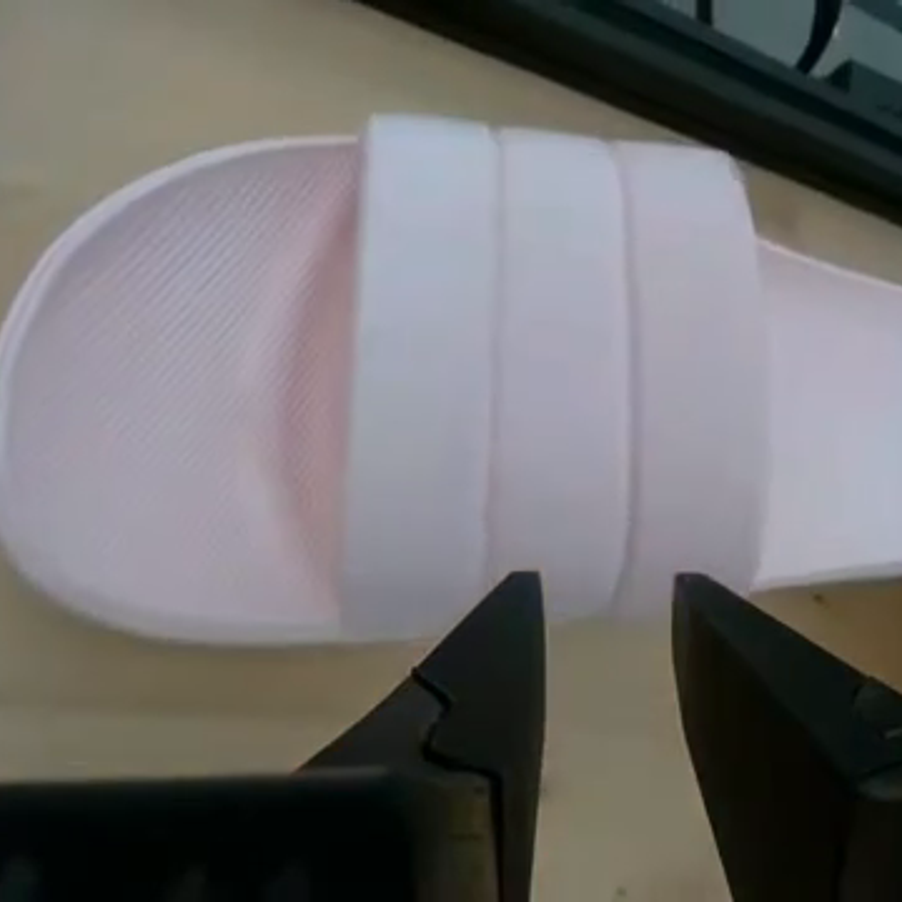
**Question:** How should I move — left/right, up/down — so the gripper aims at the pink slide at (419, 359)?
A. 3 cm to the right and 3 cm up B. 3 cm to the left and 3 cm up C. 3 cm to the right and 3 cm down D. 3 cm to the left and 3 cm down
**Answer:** B

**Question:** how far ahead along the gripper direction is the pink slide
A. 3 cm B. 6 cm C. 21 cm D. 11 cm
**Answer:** A

